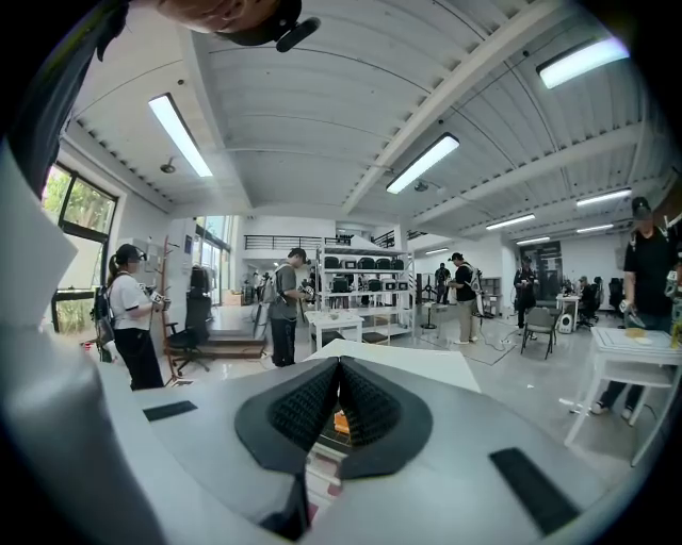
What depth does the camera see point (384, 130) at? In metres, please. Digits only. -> 1.40
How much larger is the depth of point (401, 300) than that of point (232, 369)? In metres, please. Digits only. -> 1.67
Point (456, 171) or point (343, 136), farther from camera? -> point (456, 171)
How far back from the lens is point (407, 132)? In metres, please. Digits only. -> 1.26
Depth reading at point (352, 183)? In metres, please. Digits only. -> 2.51
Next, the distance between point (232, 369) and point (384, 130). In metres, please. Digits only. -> 3.54
